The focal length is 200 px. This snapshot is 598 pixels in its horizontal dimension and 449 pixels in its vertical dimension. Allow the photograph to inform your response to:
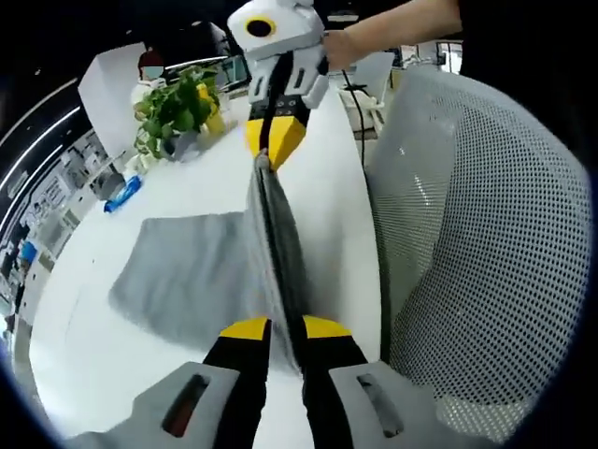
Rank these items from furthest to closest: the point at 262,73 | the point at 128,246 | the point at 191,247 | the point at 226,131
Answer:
the point at 226,131
the point at 128,246
the point at 191,247
the point at 262,73

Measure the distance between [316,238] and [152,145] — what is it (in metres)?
0.67

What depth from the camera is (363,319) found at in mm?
156

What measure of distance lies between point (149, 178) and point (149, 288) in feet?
1.64

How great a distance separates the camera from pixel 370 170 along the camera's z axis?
300mm

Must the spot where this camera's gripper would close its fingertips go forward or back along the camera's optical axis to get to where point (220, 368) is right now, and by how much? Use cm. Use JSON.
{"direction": "back", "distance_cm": 7.0}

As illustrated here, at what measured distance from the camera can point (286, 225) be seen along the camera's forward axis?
16.3 centimetres

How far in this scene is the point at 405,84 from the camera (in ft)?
0.62

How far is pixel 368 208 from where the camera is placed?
24.7cm

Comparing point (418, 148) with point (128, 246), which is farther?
point (128, 246)

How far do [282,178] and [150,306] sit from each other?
28.6 centimetres

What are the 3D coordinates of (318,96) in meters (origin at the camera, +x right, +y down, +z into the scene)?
(0.023, -0.112, 0.142)

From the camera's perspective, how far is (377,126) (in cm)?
92.8

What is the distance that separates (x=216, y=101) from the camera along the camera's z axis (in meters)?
0.57

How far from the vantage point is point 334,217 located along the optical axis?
0.25 m

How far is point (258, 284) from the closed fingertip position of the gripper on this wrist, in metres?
0.08

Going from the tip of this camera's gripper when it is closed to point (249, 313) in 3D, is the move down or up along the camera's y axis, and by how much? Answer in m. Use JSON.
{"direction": "down", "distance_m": 0.033}

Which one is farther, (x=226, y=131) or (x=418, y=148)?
(x=226, y=131)

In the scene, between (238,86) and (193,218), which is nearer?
(193,218)

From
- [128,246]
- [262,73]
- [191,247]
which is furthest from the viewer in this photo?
[128,246]

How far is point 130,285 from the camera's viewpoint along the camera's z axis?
0.733 feet

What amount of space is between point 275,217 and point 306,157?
10.02 inches

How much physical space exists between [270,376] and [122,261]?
0.34 metres

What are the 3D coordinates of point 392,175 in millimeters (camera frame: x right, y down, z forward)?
(133, -68, 228)

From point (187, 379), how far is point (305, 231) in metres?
0.21

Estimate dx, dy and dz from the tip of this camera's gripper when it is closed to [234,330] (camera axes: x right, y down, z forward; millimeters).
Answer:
(-25, 0, -39)

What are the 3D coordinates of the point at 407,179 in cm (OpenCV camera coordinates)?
(13.5, -5.6, 19.5)
